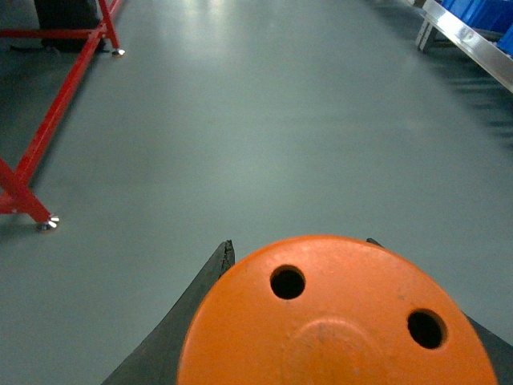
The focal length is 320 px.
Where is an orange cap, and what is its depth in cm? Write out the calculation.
Position in the image: (337, 321)
Endpoints: (197, 310), (459, 310)
Apparent size = 459 - 197 = 262 px
Actual size ~ 5.9 cm
Distance = focal length * actual size / apparent size = 320 * 5.9 / 262 = 7.2 cm
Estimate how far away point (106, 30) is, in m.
2.00
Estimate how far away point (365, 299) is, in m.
0.07
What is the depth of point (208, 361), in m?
0.07
